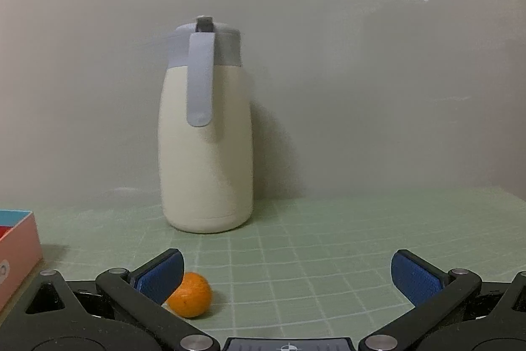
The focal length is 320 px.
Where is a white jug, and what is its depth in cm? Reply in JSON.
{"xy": [204, 117], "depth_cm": 31.1}
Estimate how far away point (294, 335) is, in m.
0.221
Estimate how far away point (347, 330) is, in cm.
22.4
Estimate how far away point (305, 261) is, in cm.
33.3
